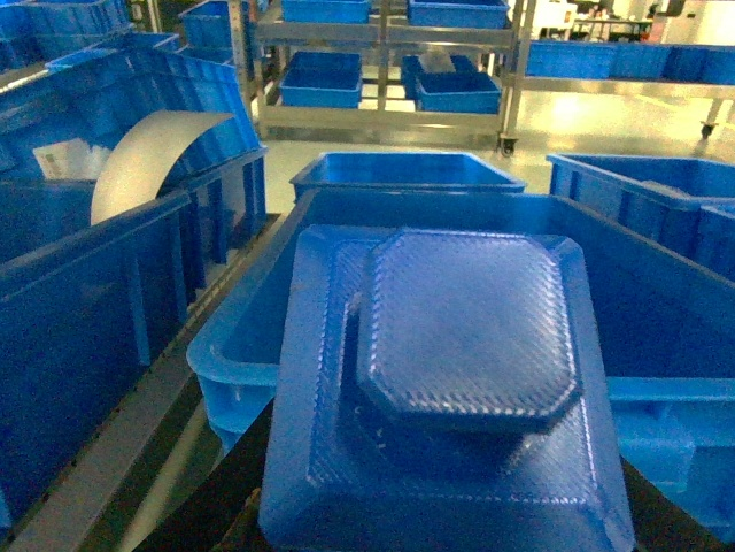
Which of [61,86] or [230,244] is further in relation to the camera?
[230,244]

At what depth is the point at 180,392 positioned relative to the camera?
0.416m

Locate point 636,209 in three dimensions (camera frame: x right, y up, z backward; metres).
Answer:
(0.379, 0.115, -0.678)

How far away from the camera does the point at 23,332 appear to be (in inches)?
11.54

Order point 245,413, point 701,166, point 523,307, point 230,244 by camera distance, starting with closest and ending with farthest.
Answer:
1. point 523,307
2. point 245,413
3. point 230,244
4. point 701,166

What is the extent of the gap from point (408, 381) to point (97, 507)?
334mm

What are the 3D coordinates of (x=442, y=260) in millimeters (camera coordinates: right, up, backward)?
(9, 4, -63)

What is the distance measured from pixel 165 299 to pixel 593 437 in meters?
0.520

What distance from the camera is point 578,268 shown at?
0.068m

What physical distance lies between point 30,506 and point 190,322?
0.902ft

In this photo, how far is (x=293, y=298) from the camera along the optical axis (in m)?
0.065

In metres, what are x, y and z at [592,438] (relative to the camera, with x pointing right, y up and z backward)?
(0.029, -0.020, -0.062)

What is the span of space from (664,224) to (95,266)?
2.158ft

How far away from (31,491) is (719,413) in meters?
0.403

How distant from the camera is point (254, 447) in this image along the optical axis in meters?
0.067

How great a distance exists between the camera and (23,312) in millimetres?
290

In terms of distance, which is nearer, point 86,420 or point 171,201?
point 86,420

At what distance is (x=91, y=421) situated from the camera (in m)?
0.382

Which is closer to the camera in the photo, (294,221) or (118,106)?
(294,221)

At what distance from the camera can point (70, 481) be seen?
0.319 meters

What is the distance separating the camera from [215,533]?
60mm

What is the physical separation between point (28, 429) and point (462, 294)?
1.170 feet

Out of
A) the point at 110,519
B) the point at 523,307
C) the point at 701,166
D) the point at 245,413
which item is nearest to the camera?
the point at 523,307
